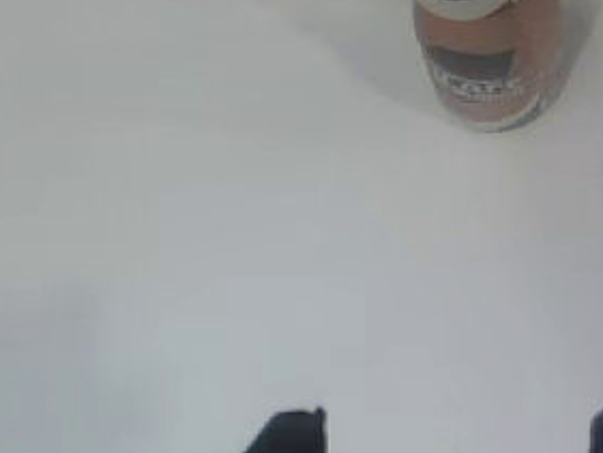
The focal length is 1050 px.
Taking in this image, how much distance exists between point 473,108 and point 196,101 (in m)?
0.14

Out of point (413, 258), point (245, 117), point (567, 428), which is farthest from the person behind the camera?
point (245, 117)

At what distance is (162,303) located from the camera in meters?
0.48

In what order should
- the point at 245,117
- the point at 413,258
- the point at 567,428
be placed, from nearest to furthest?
1. the point at 567,428
2. the point at 413,258
3. the point at 245,117

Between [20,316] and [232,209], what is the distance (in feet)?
0.35

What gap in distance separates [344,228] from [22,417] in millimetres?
162

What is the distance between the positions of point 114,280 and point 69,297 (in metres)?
0.02

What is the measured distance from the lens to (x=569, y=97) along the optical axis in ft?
1.49

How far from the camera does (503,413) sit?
0.43m

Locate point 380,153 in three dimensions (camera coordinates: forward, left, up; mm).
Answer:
(468, -35, 33)

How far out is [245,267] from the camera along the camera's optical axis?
472 millimetres

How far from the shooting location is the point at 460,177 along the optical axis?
0.46 m

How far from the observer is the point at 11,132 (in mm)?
516

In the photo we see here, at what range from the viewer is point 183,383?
1.534 ft

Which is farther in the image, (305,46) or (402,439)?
(305,46)

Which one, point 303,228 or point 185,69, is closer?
point 303,228

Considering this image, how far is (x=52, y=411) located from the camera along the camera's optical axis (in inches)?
18.87

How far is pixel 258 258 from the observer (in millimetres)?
472

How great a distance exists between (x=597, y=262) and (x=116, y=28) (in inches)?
9.89

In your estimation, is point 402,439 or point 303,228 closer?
point 402,439

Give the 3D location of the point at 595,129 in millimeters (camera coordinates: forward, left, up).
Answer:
(447, -128, 42)

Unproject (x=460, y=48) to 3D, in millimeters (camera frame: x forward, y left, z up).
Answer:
(377, -57, 65)

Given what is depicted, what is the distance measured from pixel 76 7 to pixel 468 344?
24.9 centimetres
